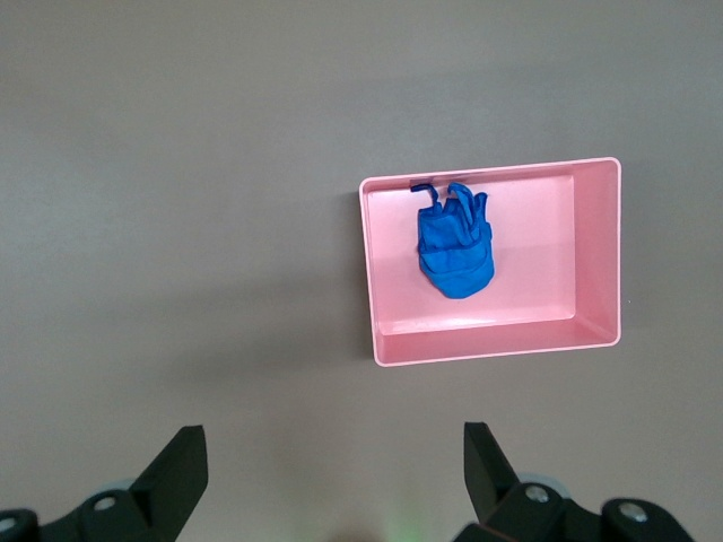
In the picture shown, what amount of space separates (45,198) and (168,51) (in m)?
0.276

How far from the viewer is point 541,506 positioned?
0.100 m

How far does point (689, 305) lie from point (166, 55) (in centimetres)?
84.1

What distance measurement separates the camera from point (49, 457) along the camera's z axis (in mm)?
692

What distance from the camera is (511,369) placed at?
672mm

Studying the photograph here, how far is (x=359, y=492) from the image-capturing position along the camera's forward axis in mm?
705

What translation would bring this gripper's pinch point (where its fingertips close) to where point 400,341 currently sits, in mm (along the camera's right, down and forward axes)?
(63, 40, 471)

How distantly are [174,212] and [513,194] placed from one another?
1.607 ft

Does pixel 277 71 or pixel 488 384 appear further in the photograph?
pixel 488 384

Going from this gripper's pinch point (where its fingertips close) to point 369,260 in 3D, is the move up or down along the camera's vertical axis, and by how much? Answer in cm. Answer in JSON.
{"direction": "up", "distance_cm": 7.6}

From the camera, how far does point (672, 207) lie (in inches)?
24.84

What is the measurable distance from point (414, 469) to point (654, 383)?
1.315ft

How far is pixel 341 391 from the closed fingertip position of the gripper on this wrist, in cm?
52.8

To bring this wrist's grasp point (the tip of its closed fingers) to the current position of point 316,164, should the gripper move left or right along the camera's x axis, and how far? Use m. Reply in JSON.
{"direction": "left", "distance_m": 0.056}

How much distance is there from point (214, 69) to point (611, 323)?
2.085 ft

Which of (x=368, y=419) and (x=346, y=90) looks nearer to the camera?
(x=346, y=90)

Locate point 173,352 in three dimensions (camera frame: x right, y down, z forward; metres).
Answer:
(-0.291, 0.122, 0.664)

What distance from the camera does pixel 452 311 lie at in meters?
0.657

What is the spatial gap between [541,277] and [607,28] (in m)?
0.351

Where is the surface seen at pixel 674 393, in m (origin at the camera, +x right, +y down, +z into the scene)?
(0.488, 0.190, 0.680)

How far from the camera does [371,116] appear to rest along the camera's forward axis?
60.9 cm

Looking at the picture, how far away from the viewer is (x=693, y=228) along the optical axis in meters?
0.636

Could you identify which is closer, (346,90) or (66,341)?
(346,90)

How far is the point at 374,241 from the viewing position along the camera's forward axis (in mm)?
639

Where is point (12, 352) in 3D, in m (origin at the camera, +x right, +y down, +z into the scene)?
(-0.537, 0.123, 0.663)
